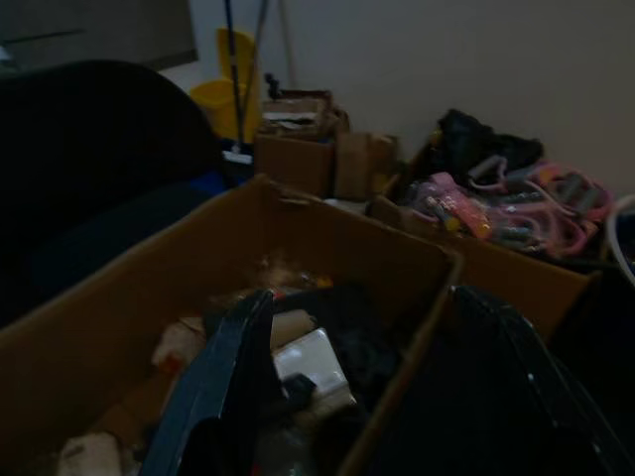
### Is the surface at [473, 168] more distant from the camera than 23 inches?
Yes.

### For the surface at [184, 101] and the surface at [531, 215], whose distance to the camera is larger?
The surface at [531, 215].

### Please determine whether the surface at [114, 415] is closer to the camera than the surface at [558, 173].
Yes.

